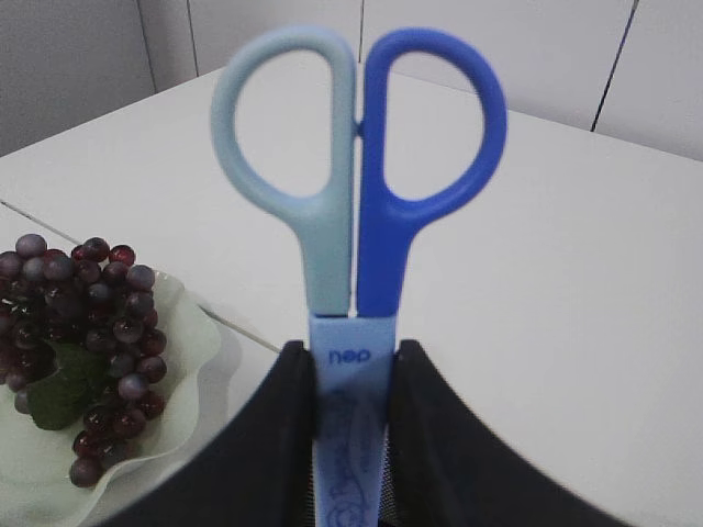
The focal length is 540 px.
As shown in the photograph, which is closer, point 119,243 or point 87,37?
point 119,243

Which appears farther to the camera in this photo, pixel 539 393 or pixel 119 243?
pixel 119 243

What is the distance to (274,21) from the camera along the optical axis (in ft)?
3.369

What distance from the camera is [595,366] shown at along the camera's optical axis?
17.23 inches

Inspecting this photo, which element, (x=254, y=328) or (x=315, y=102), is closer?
(x=254, y=328)

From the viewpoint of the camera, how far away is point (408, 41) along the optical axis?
0.093 metres

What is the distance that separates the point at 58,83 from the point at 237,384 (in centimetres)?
93.2

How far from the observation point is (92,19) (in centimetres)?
109.3

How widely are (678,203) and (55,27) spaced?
1.085 m

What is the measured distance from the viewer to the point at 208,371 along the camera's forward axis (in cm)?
40.9

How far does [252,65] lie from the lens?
0.320 feet

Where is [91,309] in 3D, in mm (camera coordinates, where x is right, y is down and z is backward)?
(-179, 46, -372)

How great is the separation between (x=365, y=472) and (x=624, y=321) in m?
0.435

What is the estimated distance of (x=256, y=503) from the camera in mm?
63

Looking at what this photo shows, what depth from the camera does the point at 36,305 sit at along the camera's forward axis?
0.363 meters

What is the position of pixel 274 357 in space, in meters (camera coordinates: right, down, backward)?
(-0.063, 0.090, -0.424)

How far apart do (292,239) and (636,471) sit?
0.350 metres

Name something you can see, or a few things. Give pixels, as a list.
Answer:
- blue scissors (357, 186)
